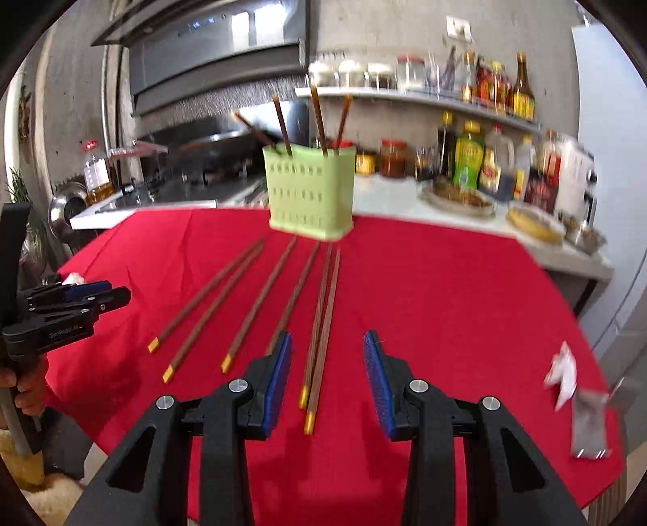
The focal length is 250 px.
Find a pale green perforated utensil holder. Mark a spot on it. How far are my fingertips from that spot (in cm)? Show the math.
Where the fingertips would meet: at (328, 345), depth ≈ 12.9 cm
Pale green perforated utensil holder: at (309, 194), depth ≈ 36.2 cm
Ahead = object depth - fingertip depth = 36.2 - 12.9 = 23.3 cm
Right of the fingertips ≈ -2.6 cm
Down from the fingertips ≈ -16.0 cm
Distance = sqrt(ahead^2 + right^2 + down^2) = sqrt(23.3^2 + (-2.6)^2 + (-16.0)^2) = 28.4 cm
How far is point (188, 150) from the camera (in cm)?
53.4
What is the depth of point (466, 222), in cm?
47.9
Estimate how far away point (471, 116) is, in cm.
59.3
